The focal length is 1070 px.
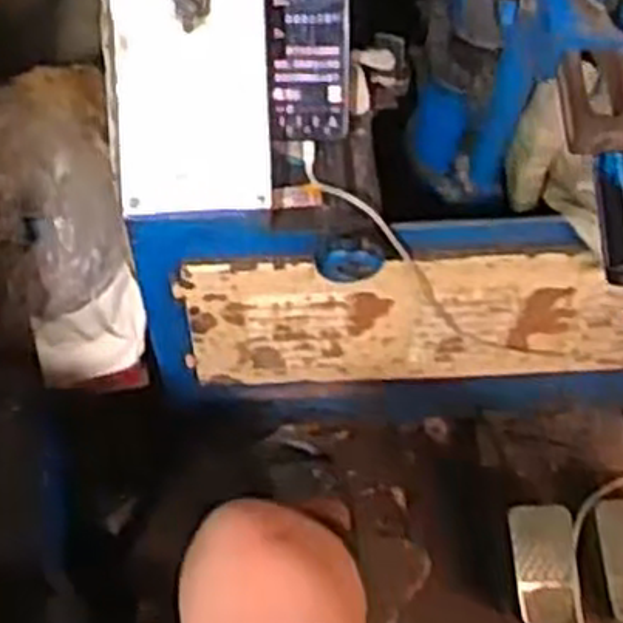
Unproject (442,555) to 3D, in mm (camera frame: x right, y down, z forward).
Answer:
(176, 328, 1497)

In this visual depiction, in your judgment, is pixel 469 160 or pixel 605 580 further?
pixel 605 580

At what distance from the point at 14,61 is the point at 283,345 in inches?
22.94

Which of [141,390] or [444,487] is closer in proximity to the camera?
[141,390]

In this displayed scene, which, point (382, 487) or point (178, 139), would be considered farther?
point (382, 487)

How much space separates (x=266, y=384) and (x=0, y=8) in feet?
2.005

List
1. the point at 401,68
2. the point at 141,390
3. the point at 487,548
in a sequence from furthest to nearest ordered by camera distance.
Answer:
the point at 487,548, the point at 141,390, the point at 401,68

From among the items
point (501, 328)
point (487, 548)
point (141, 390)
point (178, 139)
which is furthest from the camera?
point (487, 548)

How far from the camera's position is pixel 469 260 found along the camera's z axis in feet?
3.288

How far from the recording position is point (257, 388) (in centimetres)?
126.3

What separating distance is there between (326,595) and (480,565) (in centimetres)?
78.8

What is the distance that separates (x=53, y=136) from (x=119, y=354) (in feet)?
0.963

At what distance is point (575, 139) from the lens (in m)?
0.647

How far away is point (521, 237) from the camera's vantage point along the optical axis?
95.8cm

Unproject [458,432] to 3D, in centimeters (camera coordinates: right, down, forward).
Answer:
(19.6, 16.0, 147.8)

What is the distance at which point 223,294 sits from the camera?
1.024 metres

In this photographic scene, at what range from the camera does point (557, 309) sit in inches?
44.12

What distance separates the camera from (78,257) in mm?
1098

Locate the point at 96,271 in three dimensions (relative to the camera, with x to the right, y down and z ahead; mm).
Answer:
(-228, -42, 1123)

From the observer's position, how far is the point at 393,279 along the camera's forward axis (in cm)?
103.0

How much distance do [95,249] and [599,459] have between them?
0.779 m

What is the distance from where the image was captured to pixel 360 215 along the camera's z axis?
0.929 metres

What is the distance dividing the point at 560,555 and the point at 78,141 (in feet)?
2.519
